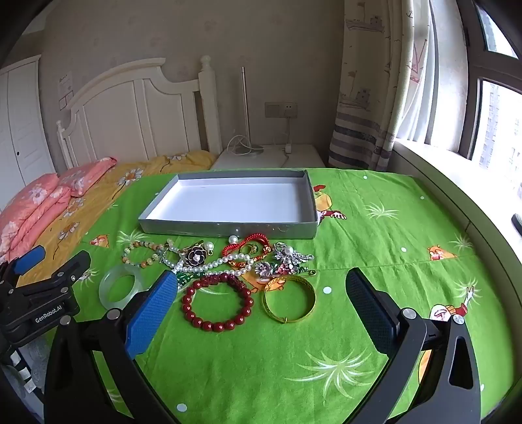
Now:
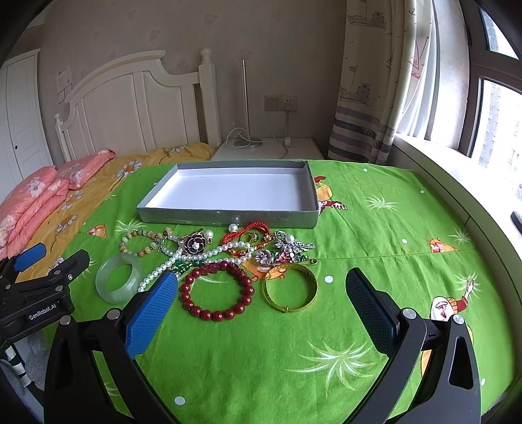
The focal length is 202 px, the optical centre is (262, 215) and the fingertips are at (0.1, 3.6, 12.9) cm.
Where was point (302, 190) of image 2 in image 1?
[301, 200]
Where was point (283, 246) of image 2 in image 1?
[282, 258]
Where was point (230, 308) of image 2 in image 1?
[230, 319]
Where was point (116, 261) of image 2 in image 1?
[118, 272]
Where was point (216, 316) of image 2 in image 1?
[217, 327]
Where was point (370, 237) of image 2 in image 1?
[369, 247]
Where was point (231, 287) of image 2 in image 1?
[231, 299]
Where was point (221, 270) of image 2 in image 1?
[222, 281]
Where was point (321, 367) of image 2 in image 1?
[319, 376]
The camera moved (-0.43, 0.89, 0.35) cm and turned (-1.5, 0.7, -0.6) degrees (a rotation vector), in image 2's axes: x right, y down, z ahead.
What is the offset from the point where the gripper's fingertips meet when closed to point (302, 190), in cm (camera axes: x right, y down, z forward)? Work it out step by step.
In image 1: (301, 200)
Lens distortion: small
Corrected for the turn = (301, 200) rotated by (1.5, -0.7, 0.6) degrees = (299, 195)
Shift in y = 195 - 190 = 5 px, too small to triangulate
Depth ~ 36.5 cm
Right of the camera ~ 7.3 cm
Down from the camera ~ -4.7 cm
From the fingertips = (right, down, depth) - fingertips = (7.3, -4.7, 36.5) - (0.1, 3.6, 12.9) = (7.2, -8.3, 23.6) cm
Between the fingers? no
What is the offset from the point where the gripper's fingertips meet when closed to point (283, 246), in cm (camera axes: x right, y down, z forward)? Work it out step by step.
In image 1: (282, 258)
Lens distortion: small
Corrected for the turn = (282, 258) rotated by (1.5, -0.7, 0.6) degrees = (279, 253)
Shift in y = 253 - 246 = 7 px, too small to triangulate
Depth ~ 25.4 cm
Right of the camera = (x - centre x) * depth / focal length = (283 - 262) * 25.4 / 202 = 2.6 cm
Down from the camera = (y - centre y) * depth / focal length = (246 - 215) * 25.4 / 202 = 3.9 cm
From the fingertips = (right, down, depth) - fingertips = (2.6, 3.9, 25.4) - (0.1, 3.6, 12.9) = (2.5, 0.3, 12.5) cm
Between the fingers? no
